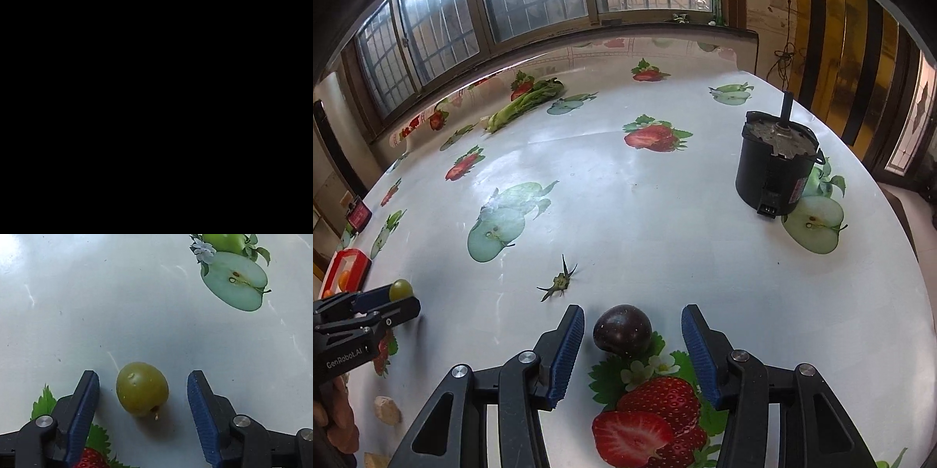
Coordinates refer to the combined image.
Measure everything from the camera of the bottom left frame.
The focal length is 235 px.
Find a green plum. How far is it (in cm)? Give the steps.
Location: (141, 388)
Edges: (117, 377), (166, 402)
Apparent size = sqrt((166 - 117)**2 + (402 - 377)**2) = 55 px
Physical size ~ 2.6 cm
Depth = focal length * physical size / apparent size = 235 * 2.6 / 55 = 11.1 cm
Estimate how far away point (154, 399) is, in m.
0.10
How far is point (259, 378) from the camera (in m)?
0.13
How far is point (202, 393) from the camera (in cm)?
9.7
